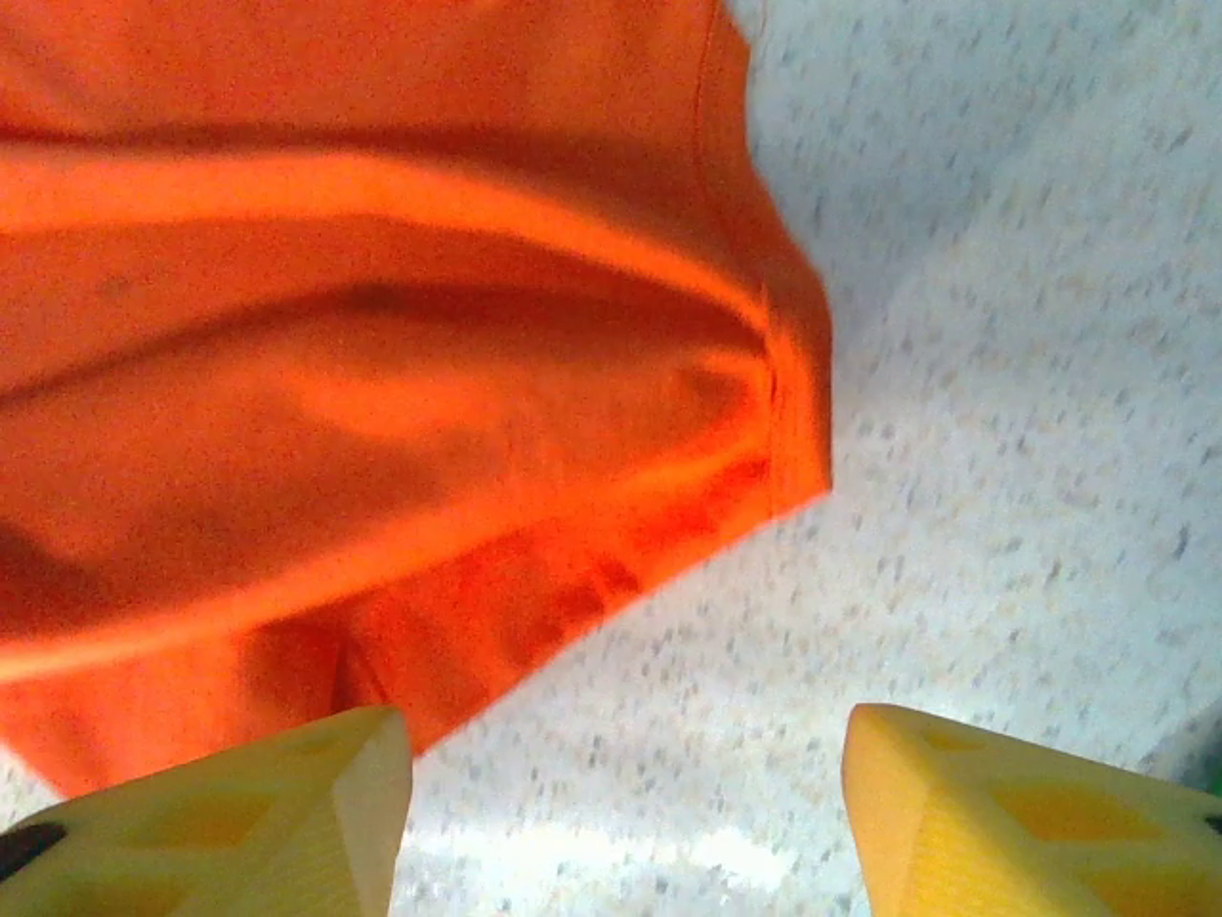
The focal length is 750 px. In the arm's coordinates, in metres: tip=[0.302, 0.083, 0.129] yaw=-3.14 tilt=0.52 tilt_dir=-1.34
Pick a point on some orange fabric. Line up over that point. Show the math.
Orange fabric: pixel (413, 314)
Spot straight below the gripper: (676, 606)
Error right in the picture ≈ -0.067 m
Error up in the picture ≈ 0.080 m
Picture right, in the arm's axes = (cos(yaw), sin(yaw)) = (cos(-3.14), sin(-3.14)) = (-1.000, -0.002)
Picture up, in the arm's axes = (-sin(yaw), cos(yaw)) = (0.002, -1.000)
Move = error right × picture right + error up × picture up = -0.067 × (-1.000, -0.002) + 0.080 × (0.002, -1.000) = (0.067, -0.080) m
Goal = tip + move = (0.302, 0.083) + (0.067, -0.080) = (0.369, 0.003) m
Distance to move = √(0.067² + (-0.080)²) = 0.104 m
Lined up before the move (within 0.02 m)? 0.104 ≥ 0.02, so no
